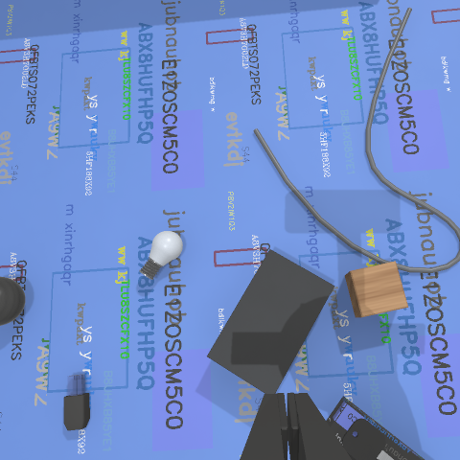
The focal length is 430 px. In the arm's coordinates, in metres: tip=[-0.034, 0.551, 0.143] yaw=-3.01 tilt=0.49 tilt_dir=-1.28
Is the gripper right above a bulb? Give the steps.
Bulb: pixel (162, 252)
Spot straight below the gripper: (288, 360)
Offset right in the image ≈ -0.100 m
Offset up in the image ≈ 0.084 m
Image right, in the arm's axes = (cos(yaw), sin(yaw)) = (cos(-3.01), sin(-3.01)) = (-0.991, -0.131)
Image up, in the arm's axes = (-sin(yaw), cos(yaw)) = (0.131, -0.991)
Move = offset right × image right + offset up × image up = -0.100 × (-0.991, -0.131) + 0.084 × (0.131, -0.991) = (0.110, -0.070) m
Goal = tip + move = (-0.034, 0.551) + (0.110, -0.070) = (0.076, 0.481) m
Length of the move = √(0.110² + (-0.070)²) = 0.130 m
Lined up (within 0.02 m)? 0.130 ≥ 0.02, so no
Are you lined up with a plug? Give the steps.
Plug: pixel (76, 403)
Spot straight below the gripper: (288, 360)
Offset right in the image ≈ -0.167 m
Offset up in the image ≈ -0.031 m
Image right, in the arm's axes = (cos(yaw), sin(yaw)) = (cos(-3.01), sin(-3.01)) = (-0.991, -0.131)
Image up, in the arm's axes = (-sin(yaw), cos(yaw)) = (0.131, -0.991)
Move = offset right × image right + offset up × image up = -0.167 × (-0.991, -0.131) + (-0.031) × (0.131, -0.991) = (0.161, 0.053) m
Goal = tip + move = (-0.034, 0.551) + (0.161, 0.053) = (0.127, 0.604) m
Length of the move = √(0.161² + 0.053²) = 0.169 m
Lined up (within 0.02 m)? 0.169 ≥ 0.02, so no
